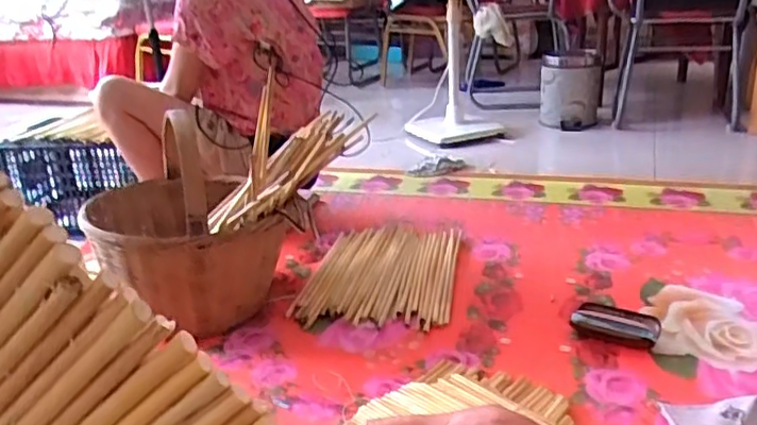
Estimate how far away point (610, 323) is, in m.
1.298
